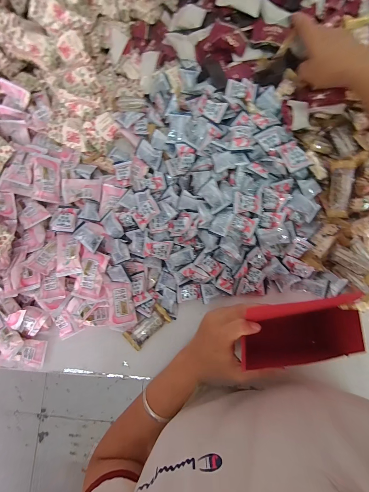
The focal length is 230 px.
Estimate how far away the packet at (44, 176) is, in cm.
37.0
